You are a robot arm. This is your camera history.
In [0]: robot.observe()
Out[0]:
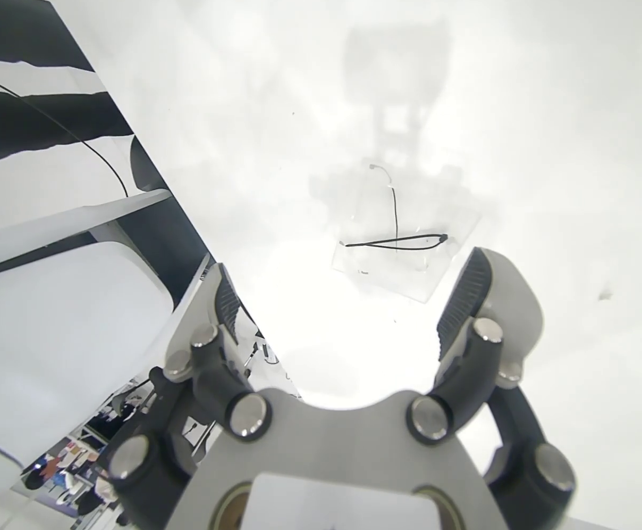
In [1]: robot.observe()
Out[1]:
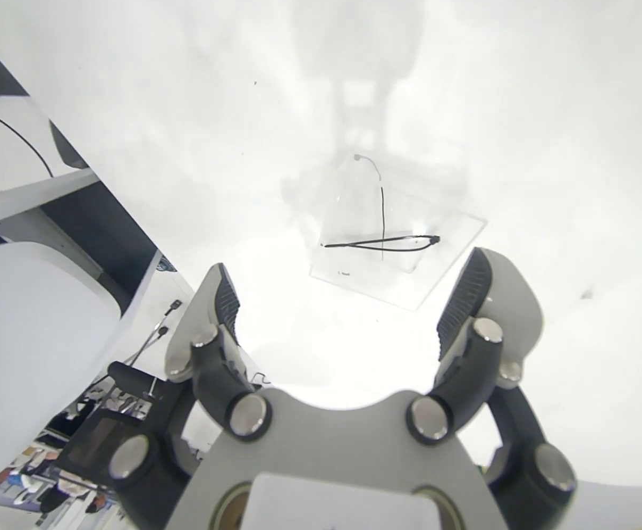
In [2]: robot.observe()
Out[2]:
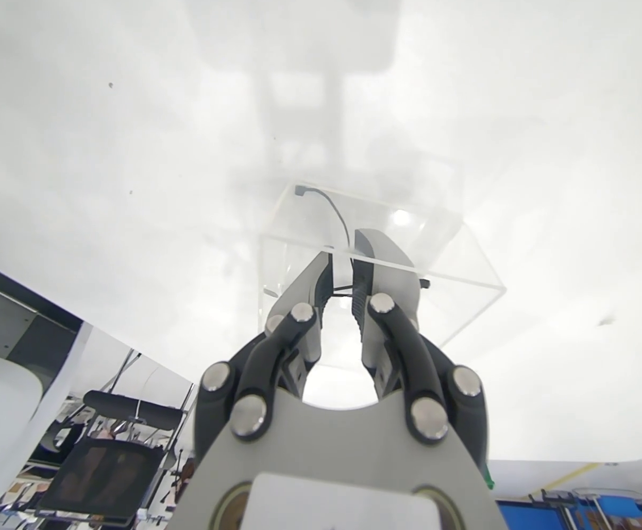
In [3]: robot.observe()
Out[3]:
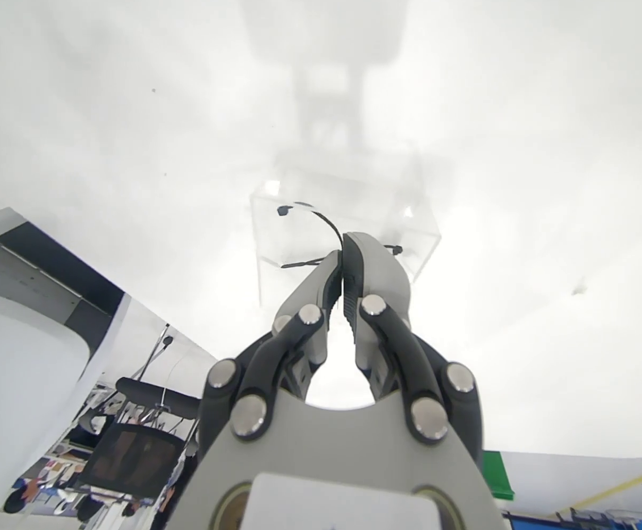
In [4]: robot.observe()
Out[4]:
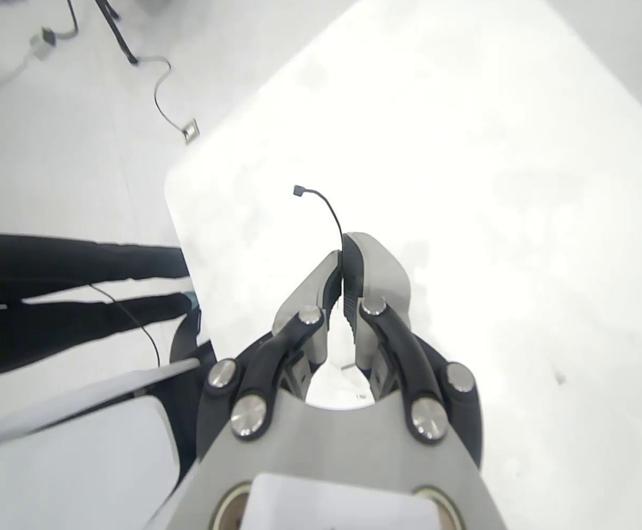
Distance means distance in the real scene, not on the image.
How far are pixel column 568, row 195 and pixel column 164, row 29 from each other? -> 229.3 cm.
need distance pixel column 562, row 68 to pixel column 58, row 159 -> 287.5 cm.
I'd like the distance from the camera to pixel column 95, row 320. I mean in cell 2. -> 23.4 cm.
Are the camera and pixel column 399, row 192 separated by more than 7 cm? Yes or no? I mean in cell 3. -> Yes.
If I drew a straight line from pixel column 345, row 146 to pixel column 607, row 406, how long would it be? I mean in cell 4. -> 38.6 cm.
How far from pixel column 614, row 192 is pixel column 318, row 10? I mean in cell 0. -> 23.7 cm.
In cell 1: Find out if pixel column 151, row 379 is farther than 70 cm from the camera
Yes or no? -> Yes.
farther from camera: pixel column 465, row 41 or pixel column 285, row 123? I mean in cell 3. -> Pixel column 285, row 123.
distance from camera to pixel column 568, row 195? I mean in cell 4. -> 21.0 cm.
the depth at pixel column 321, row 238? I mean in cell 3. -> 17.6 cm.
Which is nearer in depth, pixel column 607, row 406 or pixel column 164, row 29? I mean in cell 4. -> Pixel column 607, row 406.
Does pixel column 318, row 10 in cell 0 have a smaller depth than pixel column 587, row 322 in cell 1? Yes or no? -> Yes.
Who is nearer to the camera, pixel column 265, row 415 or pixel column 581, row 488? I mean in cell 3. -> Pixel column 265, row 415.
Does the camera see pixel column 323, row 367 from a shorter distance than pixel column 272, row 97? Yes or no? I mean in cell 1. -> No.
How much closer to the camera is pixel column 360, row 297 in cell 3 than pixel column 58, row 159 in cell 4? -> 182.9 cm.
